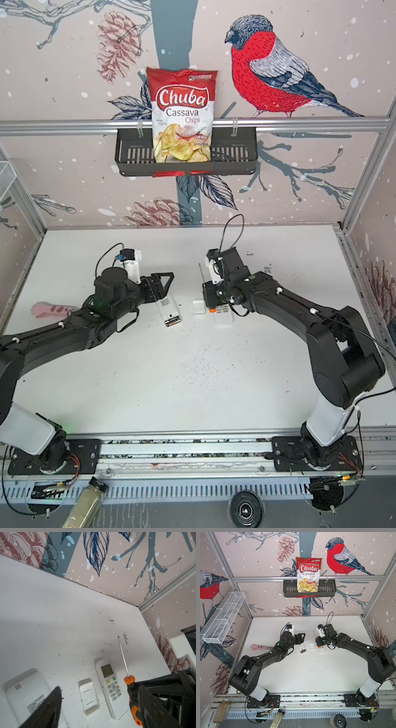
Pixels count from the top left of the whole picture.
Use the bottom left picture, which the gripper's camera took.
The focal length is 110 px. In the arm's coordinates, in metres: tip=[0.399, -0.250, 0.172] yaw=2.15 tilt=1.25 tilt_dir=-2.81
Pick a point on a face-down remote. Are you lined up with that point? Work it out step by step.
Face-down remote: pixel (24, 691)
Spot straight below the gripper: (43, 710)
Gap right in the picture ≈ -0.039 m
Gap up in the picture ≈ 0.019 m
Picture right, in the arm's axes = (cos(yaw), sin(yaw)) = (cos(2.15), sin(2.15)) = (-0.547, 0.837)
Picture up, in the arm's axes = (-sin(yaw), cos(yaw)) = (-0.837, -0.547)
Move = gap right × picture right + gap up × picture up = -0.039 × (-0.547, 0.837) + 0.019 × (-0.837, -0.547) = (0.005, -0.043) m
Target = tip + move = (0.399, -0.250) + (0.005, -0.043) = (0.404, -0.293) m
Length of the move = √(0.005² + (-0.043)²) = 0.043 m
Lined up (within 0.02 m)? 0.043 ≥ 0.02, so no
